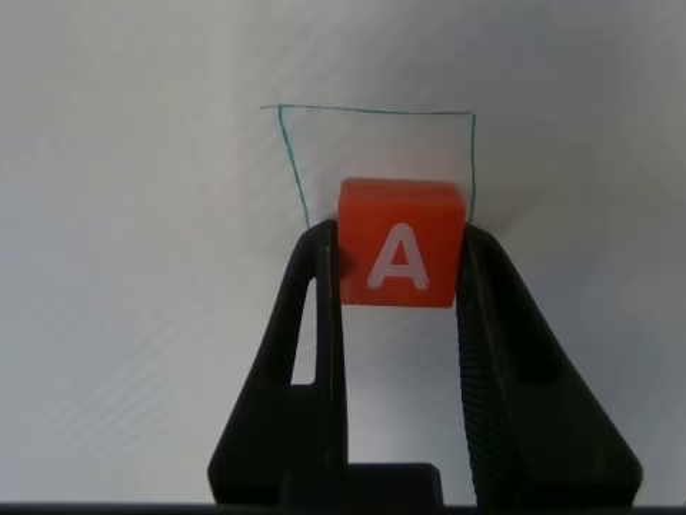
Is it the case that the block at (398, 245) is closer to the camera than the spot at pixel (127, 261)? yes
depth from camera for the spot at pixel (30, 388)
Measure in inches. 6.5 in
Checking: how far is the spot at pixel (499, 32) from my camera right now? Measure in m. 0.103 m
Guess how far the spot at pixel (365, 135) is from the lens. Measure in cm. 11.6 cm
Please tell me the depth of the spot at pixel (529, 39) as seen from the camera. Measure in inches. 4.1 in
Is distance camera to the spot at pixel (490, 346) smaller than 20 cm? yes
